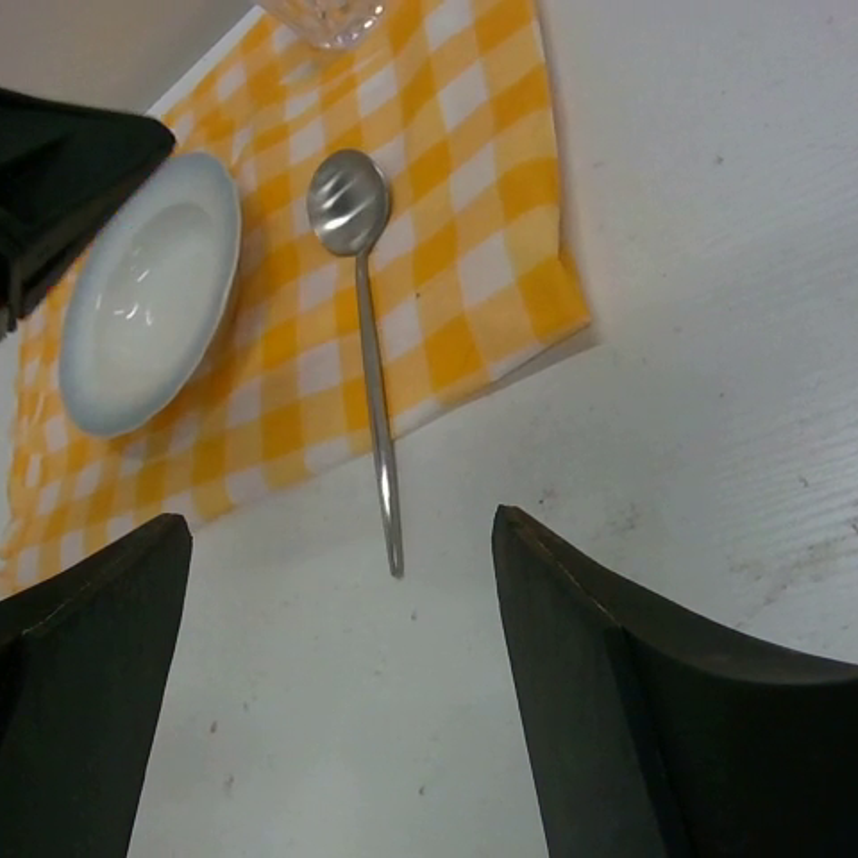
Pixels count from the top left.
Q1. Along the gripper's pointing direction, how far is the fingertip plane from the orange-and-white checked cloth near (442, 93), in cm?
A1. That'd be 25.5 cm.

Q2. Gripper aimed at the silver spoon, within 3.8 cm?
A2. No.

Q3. Does the orange-and-white checked cloth appear on the right-hand side relative to the gripper?
A3. Yes.

Q4. The silver spoon — how far ahead of the fingertips along the approach axis, in cm?
A4. Looks like 23.0 cm.

Q5. How far forward is the white plate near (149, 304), measured from the fingertips along where the gripper points, in cm?
A5. Around 27.9 cm to go.

Q6. Is the white plate positioned to the left or right of the gripper in this frame?
A6. The answer is left.

